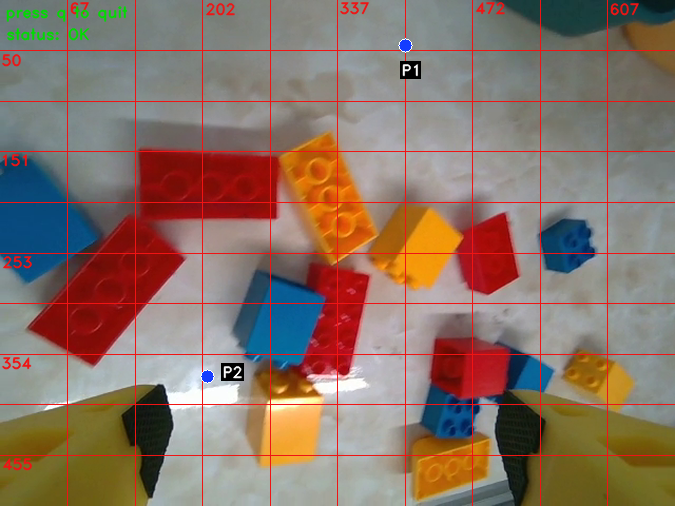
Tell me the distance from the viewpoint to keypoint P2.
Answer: 229 mm
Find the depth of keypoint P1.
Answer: 250 mm
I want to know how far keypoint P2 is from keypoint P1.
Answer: 226 mm
